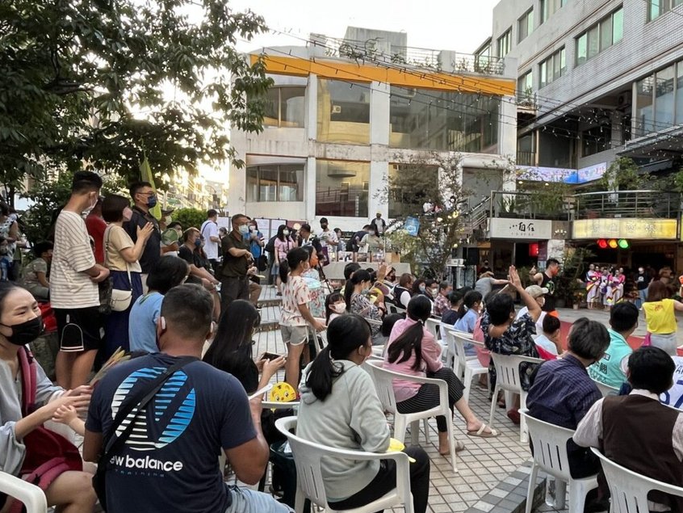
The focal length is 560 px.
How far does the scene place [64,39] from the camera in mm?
7015

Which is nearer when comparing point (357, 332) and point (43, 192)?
point (357, 332)

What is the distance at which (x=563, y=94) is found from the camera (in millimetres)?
29157

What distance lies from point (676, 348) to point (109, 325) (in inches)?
227

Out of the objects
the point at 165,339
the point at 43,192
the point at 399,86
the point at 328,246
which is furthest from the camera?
the point at 399,86

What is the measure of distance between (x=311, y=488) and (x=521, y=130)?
1279 inches

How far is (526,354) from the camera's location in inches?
211

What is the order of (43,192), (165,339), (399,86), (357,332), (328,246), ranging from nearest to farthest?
1. (165,339)
2. (357,332)
3. (43,192)
4. (328,246)
5. (399,86)

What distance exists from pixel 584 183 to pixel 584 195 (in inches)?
277

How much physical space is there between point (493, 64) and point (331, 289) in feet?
66.8

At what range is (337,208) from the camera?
25.7 m

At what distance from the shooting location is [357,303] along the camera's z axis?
6.79 m

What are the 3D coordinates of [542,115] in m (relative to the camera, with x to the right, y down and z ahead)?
(11.31, -7.87, 30.33)

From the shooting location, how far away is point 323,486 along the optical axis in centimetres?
271

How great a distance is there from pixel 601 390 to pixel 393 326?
204 cm

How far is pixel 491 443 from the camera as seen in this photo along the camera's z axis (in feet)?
16.7

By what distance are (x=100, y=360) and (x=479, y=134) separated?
78.7 feet

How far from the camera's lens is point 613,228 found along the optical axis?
17.7 metres

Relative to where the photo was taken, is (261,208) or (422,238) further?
(261,208)

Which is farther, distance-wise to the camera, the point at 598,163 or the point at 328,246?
the point at 598,163

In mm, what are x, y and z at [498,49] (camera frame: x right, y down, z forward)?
(11214, -14502, 38620)

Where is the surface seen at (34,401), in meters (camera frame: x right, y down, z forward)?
(-1.45, 0.69, 2.85)

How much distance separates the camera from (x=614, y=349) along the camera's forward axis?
177 inches
